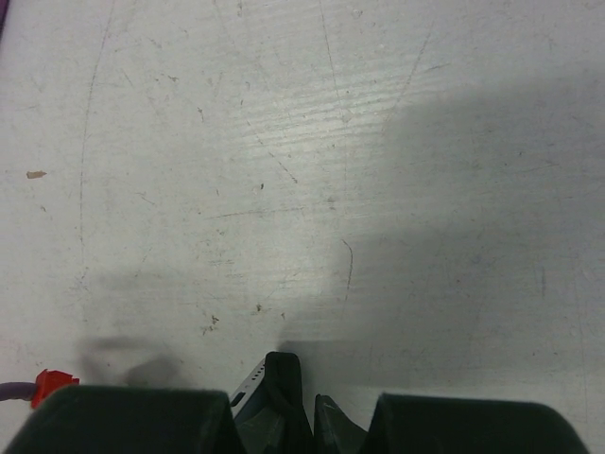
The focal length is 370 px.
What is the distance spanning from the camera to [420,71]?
4.30 inches

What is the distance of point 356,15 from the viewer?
0.354 feet

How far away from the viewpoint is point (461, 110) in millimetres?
110

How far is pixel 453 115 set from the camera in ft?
0.362

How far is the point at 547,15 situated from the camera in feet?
0.321

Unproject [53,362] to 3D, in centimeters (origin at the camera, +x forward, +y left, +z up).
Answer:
(18.3, 12.3, -6.8)

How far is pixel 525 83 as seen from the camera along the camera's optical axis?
0.104 m

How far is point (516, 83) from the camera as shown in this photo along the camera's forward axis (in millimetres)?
105

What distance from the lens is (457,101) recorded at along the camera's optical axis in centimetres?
10.9

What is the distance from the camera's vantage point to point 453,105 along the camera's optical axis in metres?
0.110
